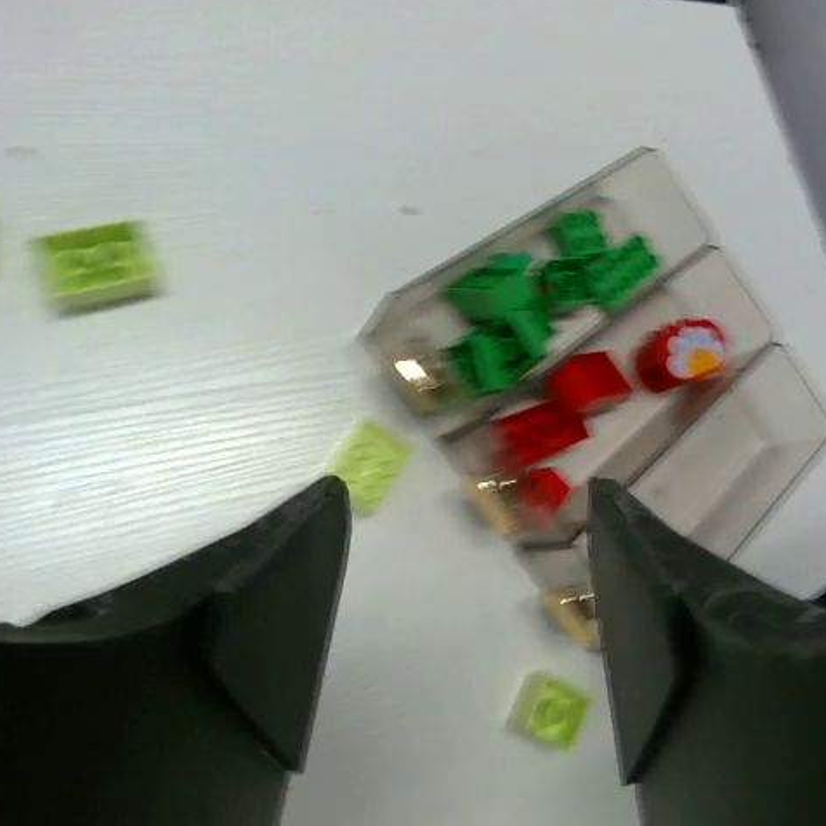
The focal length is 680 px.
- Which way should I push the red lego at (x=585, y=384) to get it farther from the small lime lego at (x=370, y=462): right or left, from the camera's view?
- Right.
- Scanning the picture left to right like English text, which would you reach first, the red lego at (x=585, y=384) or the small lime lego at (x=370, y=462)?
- The small lime lego.
